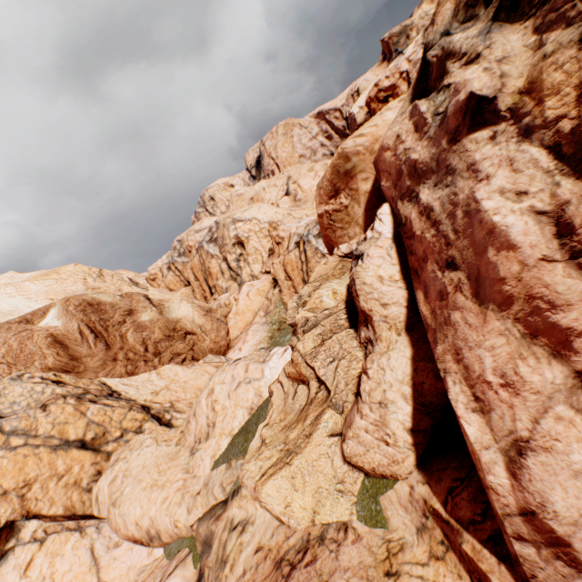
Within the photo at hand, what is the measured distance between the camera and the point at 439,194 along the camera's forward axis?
4.54m

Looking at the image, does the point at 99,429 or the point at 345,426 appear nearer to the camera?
the point at 345,426

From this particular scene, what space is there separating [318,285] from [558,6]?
22.3 ft

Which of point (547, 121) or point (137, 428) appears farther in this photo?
point (137, 428)

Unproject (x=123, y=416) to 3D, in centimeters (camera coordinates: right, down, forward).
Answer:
(-941, 701, 1631)

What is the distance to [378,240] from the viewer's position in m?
6.27

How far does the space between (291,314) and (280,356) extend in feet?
13.8

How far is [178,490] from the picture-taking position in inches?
413

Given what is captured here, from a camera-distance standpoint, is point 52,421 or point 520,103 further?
point 52,421

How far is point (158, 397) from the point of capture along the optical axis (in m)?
19.8

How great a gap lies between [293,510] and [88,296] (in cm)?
2238

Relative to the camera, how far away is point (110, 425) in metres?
15.6

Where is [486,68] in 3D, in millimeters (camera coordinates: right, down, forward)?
(2621, -2974, 3893)

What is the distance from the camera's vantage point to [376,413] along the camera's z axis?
17.5 ft

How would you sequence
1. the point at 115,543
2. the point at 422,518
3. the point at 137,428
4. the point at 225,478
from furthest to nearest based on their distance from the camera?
1. the point at 137,428
2. the point at 115,543
3. the point at 225,478
4. the point at 422,518

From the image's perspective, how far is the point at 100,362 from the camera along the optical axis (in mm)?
19594

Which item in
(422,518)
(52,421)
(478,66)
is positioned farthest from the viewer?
(52,421)

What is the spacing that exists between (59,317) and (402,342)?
22.4 metres

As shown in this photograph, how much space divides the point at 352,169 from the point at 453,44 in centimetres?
338

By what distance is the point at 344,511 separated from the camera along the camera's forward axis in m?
5.77

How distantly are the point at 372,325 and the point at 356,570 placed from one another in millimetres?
4102

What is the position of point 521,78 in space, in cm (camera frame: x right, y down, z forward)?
(286, -264, 362)

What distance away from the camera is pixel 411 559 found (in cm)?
436
